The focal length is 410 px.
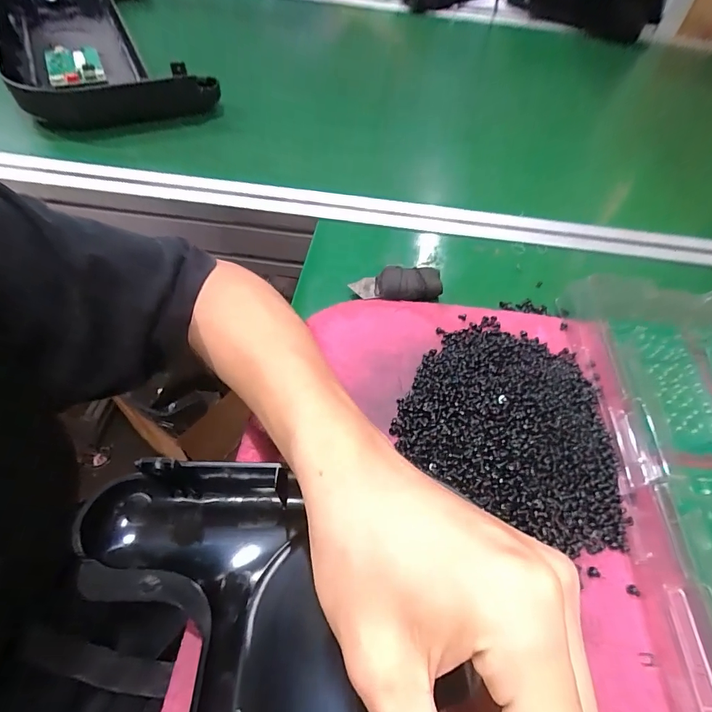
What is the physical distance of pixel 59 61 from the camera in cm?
58.4

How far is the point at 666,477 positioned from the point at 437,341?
16.1cm

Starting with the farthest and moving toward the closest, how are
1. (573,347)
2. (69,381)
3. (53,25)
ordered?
(53,25) > (573,347) > (69,381)

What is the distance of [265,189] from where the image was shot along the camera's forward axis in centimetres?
42.7

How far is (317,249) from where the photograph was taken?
37.0cm

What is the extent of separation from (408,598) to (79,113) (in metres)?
0.624

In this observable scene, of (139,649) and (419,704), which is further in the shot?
(139,649)

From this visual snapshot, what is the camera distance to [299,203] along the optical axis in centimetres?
41.1

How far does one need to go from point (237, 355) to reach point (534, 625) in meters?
0.184

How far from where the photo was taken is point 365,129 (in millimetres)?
1008

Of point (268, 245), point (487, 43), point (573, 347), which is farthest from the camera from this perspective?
point (487, 43)

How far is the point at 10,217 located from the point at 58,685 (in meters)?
0.318

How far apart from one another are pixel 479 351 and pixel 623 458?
0.108 m

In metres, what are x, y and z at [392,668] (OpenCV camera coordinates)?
(0.010, 0.088, 0.109)

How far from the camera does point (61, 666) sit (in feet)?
0.969

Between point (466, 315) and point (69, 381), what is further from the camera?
point (466, 315)

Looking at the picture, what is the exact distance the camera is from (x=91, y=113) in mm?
506

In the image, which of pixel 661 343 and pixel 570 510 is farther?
pixel 661 343

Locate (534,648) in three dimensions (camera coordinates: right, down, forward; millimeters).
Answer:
(42, 69, 90)

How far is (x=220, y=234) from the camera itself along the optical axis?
1.451ft

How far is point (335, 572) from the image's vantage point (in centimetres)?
12.8

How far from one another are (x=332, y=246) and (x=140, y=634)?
0.354 m

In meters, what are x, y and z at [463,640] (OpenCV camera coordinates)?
(0.027, 0.072, 0.098)
